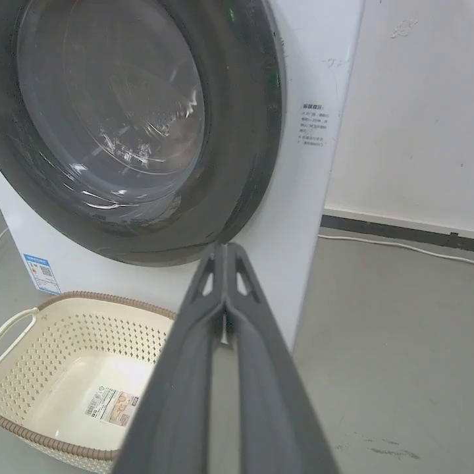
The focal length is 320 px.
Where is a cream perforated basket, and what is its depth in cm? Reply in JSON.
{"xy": [58, 389], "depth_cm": 58.8}
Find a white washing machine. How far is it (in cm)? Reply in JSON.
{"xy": [153, 107], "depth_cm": 45.2}
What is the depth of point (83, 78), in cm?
46.7
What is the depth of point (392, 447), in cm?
51.1
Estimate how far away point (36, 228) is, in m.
0.634
